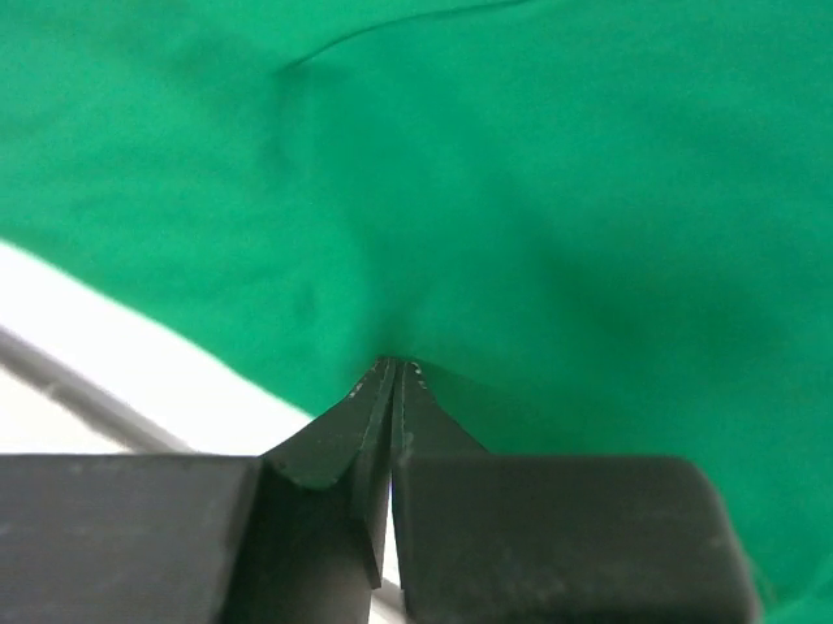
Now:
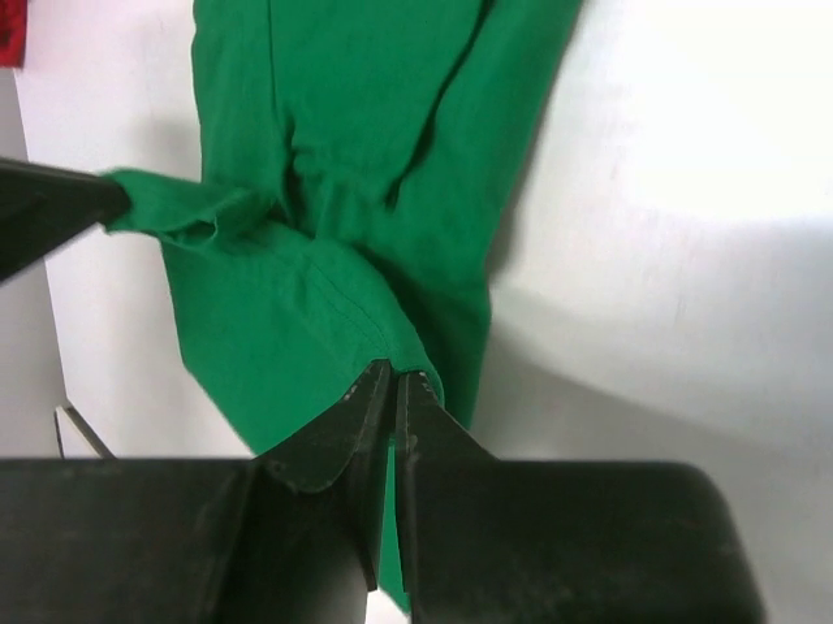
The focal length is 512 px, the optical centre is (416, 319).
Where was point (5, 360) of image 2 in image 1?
out of view
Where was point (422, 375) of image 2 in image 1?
on the gripper
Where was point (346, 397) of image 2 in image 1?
on the gripper
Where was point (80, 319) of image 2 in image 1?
out of view
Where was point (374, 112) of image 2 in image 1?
out of view
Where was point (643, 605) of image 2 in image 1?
on the gripper
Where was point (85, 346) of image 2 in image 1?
out of view
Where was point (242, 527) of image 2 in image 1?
on the gripper
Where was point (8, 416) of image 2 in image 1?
out of view
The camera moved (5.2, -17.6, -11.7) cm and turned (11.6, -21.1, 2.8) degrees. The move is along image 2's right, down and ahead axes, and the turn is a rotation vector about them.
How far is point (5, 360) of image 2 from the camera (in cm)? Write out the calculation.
Match in image 1: out of view, so can't triangulate
Depth ≈ 67.8 cm
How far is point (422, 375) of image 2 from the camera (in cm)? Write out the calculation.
Match in image 1: it moves with the camera, so can't triangulate
Depth ≈ 13.1 cm
